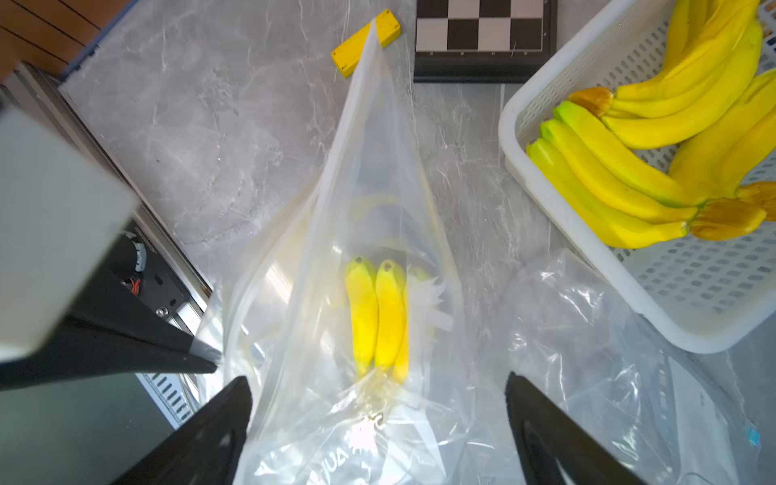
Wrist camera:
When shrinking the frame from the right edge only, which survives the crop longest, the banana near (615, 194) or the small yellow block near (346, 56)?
the small yellow block

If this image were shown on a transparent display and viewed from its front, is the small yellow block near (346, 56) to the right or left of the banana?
left

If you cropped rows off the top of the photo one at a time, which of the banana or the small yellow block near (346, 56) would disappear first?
the small yellow block

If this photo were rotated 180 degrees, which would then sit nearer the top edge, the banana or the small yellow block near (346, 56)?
the banana

